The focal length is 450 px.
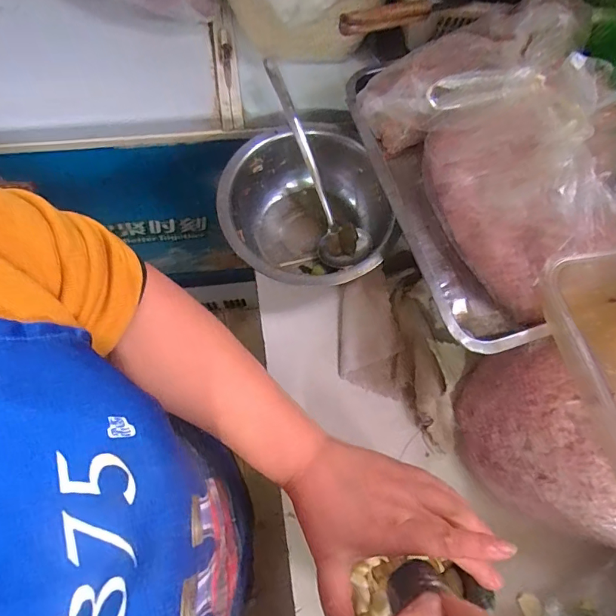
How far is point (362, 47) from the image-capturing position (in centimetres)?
61.2

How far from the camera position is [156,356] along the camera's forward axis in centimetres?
32.4

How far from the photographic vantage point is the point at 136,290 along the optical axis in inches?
11.94

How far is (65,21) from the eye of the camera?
698 millimetres

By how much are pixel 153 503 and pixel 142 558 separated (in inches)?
0.89

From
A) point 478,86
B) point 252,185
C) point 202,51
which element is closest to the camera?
point 478,86

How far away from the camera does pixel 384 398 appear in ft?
1.778

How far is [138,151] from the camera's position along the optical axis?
2.142 ft

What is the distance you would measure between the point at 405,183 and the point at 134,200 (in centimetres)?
47.4

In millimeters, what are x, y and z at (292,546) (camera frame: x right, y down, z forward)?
(-17, 259, 484)

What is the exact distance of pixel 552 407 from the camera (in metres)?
0.435

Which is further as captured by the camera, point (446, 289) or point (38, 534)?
point (446, 289)

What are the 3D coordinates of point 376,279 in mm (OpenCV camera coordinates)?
(89, -37, 577)

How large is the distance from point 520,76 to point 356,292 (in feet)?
0.956

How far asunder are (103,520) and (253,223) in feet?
1.554

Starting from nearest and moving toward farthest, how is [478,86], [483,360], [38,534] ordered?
[38,534] < [478,86] < [483,360]

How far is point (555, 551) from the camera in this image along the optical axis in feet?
1.563

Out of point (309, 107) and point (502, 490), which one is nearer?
point (502, 490)

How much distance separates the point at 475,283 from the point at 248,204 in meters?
0.306

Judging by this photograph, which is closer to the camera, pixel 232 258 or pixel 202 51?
pixel 202 51

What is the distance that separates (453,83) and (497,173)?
10.0cm

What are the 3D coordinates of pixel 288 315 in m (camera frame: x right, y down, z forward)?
(-0.026, 0.010, 0.580)

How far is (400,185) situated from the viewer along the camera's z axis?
0.565 metres
